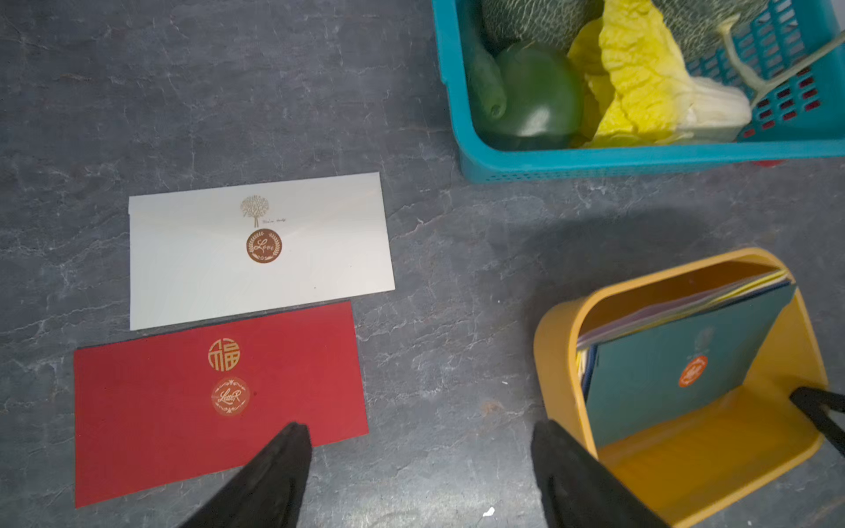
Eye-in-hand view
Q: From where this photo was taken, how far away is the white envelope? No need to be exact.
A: 257 millimetres
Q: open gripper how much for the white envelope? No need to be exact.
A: 110 millimetres
